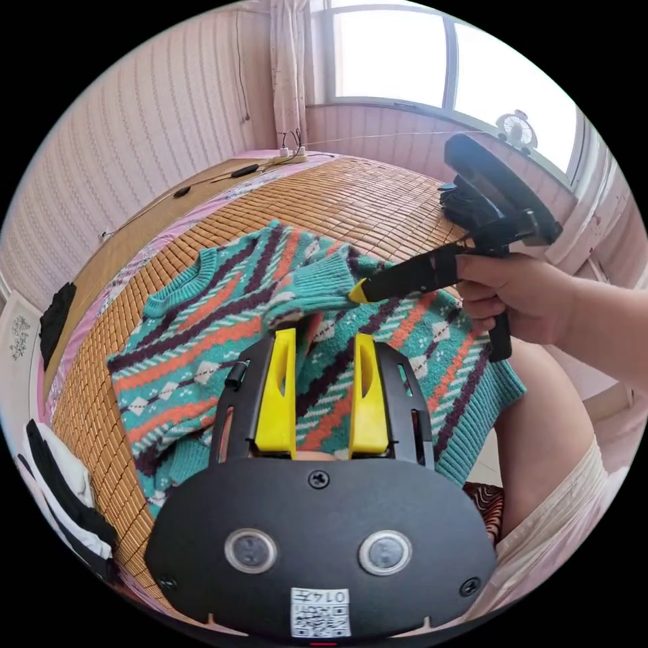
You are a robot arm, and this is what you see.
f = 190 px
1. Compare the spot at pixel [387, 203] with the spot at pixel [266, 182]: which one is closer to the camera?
the spot at pixel [387, 203]
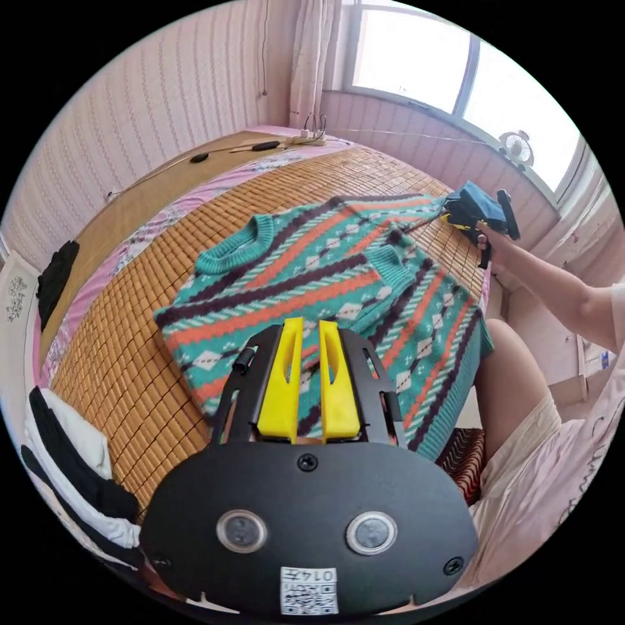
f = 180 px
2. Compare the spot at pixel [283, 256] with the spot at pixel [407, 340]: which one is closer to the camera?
the spot at pixel [407, 340]
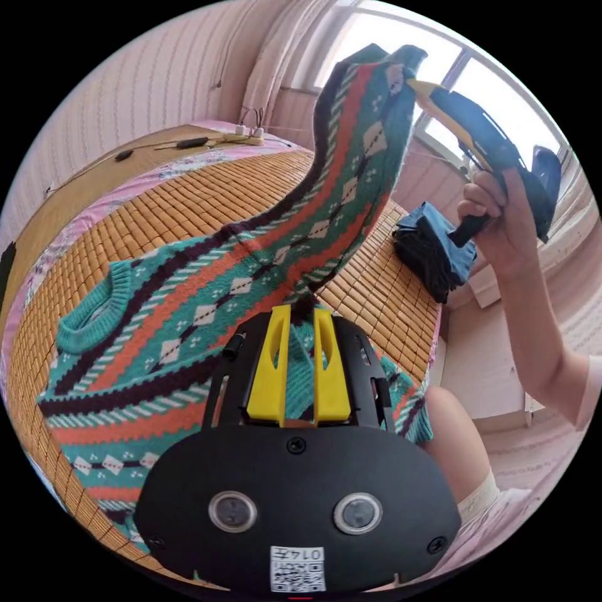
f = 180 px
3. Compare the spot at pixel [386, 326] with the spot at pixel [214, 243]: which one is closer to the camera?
the spot at pixel [214, 243]
